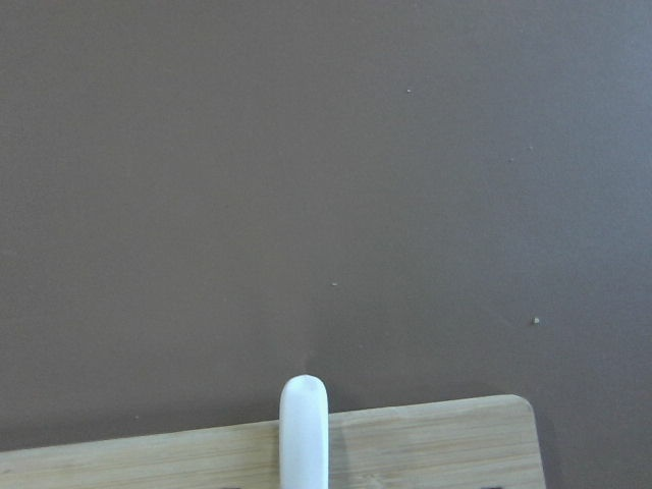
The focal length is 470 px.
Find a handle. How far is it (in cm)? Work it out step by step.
Location: (304, 401)
Opposite edges: (279, 431), (327, 431)
Apparent size = 327 − 279 = 48 px
Actual size ≈ 1.7 cm
Depth = focal length × actual size / apparent size = 470 × 1.7 / 48 = 16.6 cm
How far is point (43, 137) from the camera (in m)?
0.202
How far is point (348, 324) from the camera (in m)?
0.194
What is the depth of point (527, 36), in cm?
22.0
